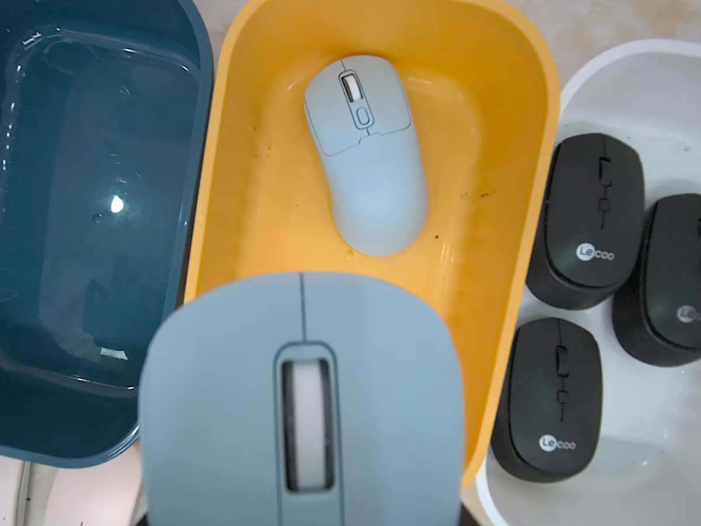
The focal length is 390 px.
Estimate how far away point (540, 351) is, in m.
0.236
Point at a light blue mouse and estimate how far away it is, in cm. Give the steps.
Position in the image: (305, 427)
Endpoints: (144, 461), (463, 461)
Size in pixels = 463 - 144 = 319 px
Real size: about 5.4 cm
Depth = focal length * real size / size in pixels = 390 * 5.4 / 319 = 6.6 cm
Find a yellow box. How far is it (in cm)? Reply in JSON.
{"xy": [464, 48], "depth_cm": 21.1}
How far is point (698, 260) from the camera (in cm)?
22.4
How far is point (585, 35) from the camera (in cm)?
24.4
